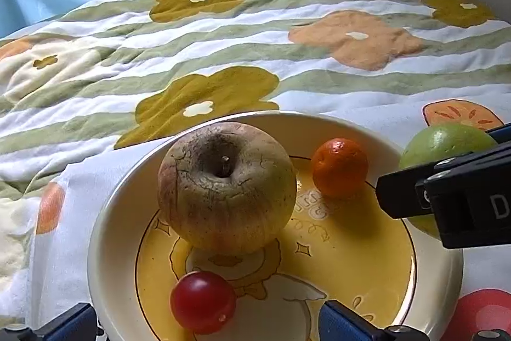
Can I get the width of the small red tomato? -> about 32 mm
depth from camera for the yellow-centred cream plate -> about 218 mm
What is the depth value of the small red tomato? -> about 192 mm
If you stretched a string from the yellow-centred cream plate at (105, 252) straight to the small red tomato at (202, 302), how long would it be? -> about 63 mm
